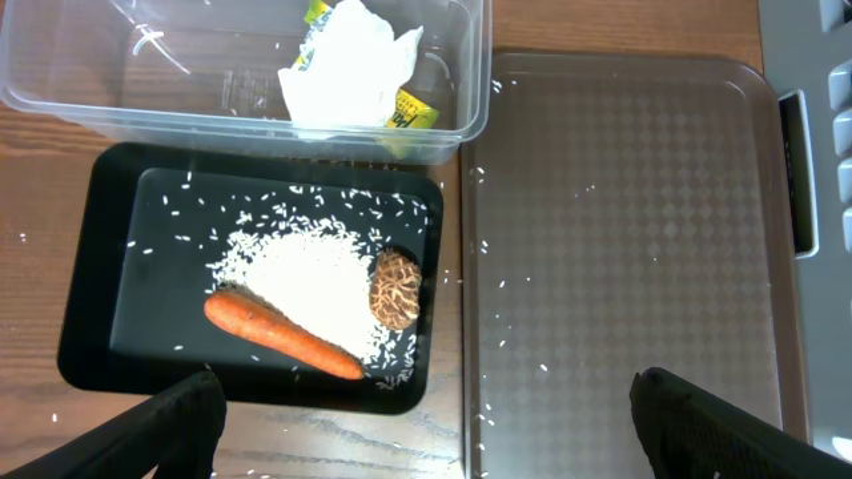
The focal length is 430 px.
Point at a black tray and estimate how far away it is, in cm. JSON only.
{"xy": [135, 313], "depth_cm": 35.3}
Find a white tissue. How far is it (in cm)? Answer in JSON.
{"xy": [338, 93], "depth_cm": 34.2}
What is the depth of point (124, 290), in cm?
35.4
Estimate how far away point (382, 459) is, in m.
0.356
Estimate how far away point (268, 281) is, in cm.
36.1
